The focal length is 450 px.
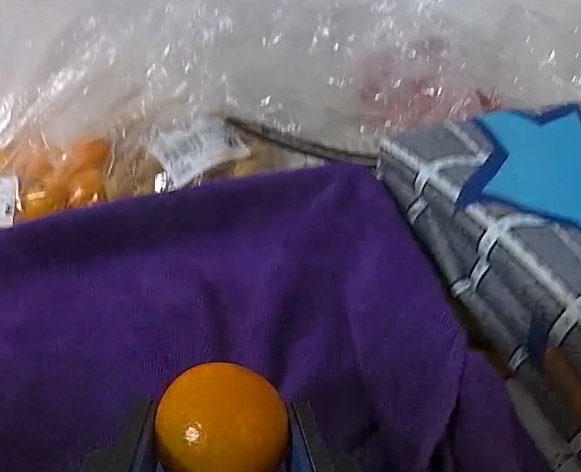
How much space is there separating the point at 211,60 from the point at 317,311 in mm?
204

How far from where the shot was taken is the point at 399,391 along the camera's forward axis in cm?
13.9

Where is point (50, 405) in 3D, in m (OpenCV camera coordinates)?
(-0.103, 0.071, 0.164)

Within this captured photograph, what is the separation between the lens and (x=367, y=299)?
17.5 cm

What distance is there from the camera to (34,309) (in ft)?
0.701

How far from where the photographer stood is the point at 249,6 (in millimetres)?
300

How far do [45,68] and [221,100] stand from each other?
0.164 metres

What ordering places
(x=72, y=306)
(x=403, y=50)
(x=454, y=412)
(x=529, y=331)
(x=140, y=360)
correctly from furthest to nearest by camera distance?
(x=403, y=50)
(x=72, y=306)
(x=140, y=360)
(x=529, y=331)
(x=454, y=412)

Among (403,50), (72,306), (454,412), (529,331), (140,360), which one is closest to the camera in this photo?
(454,412)

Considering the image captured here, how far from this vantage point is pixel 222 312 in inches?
7.78

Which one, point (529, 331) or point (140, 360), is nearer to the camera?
point (529, 331)

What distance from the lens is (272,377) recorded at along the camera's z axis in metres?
0.166

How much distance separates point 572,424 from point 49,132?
366mm

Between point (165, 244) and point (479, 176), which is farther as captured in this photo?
point (165, 244)

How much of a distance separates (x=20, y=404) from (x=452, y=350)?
0.590 feet

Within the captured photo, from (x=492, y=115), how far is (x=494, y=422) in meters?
0.178

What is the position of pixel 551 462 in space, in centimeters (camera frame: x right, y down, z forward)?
(10.0, 7.7, 13.1)

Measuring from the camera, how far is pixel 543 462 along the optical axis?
12.7cm

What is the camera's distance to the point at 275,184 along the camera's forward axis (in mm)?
227

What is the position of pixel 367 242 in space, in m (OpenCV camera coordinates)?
(0.033, 0.002, 0.193)

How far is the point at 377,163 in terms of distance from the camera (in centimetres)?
22.9

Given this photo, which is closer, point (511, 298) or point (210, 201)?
point (511, 298)

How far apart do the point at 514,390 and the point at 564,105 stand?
20.3 centimetres
